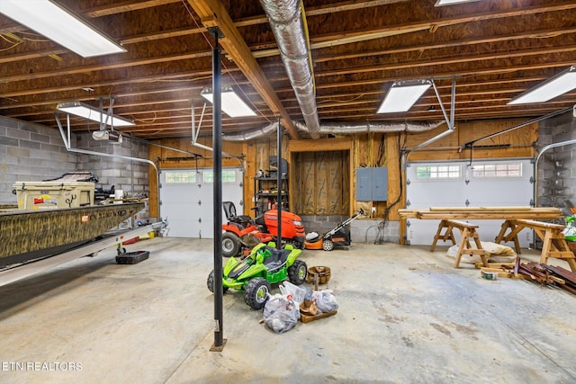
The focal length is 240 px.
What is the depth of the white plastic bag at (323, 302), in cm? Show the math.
Edges: (312, 299), (336, 299)
True span ≈ 23.0 cm
Span in pixels = 336 - 312 = 24 px
Depth = focal length · true span / span in pixels = 240 · 23.0 / 24 = 230.0 cm
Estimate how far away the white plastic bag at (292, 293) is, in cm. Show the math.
Edges: (278, 286), (306, 297)
True span ≈ 29.5 cm
Span in pixels = √((306 - 278)² + (297 - 286)²) = 30 px
Depth = focal length · true span / span in pixels = 240 · 29.5 / 30 = 236.0 cm
